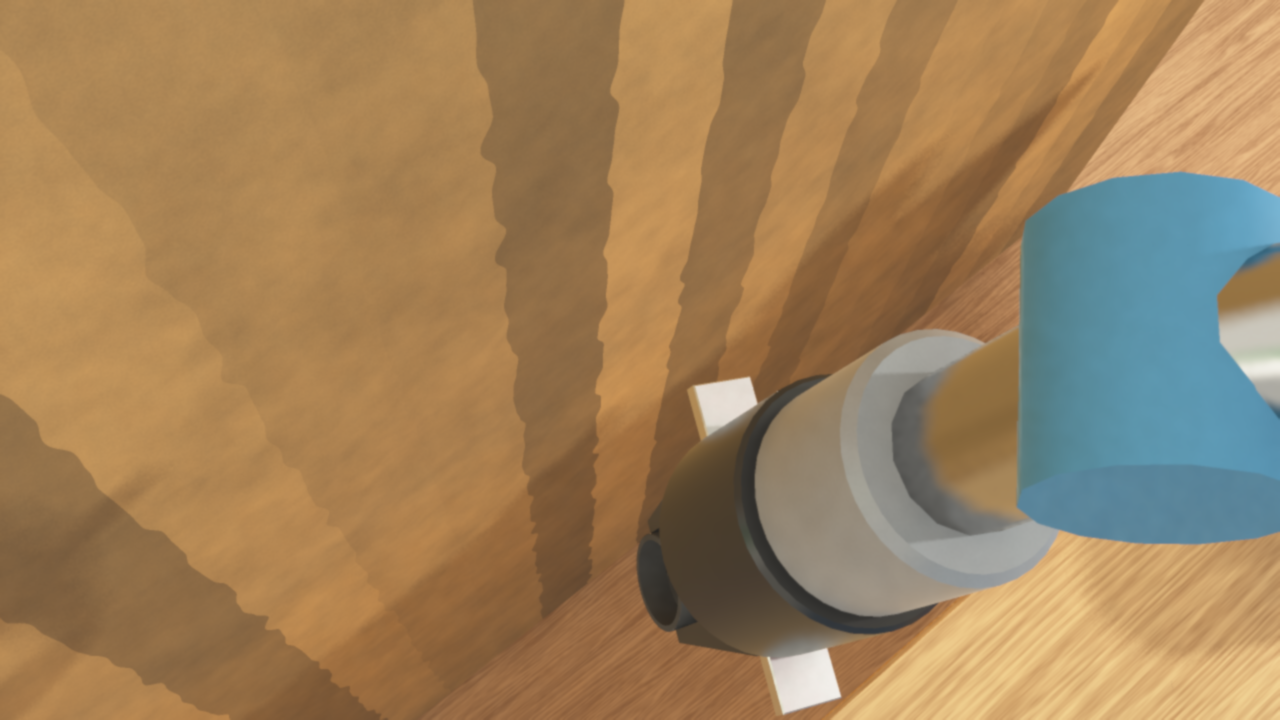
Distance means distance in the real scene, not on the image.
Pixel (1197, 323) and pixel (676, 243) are 45.5cm apart.
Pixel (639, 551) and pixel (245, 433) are 16.0cm apart.
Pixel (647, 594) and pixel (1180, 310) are 30.2cm apart.
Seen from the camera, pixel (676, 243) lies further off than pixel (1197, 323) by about 44.3cm.
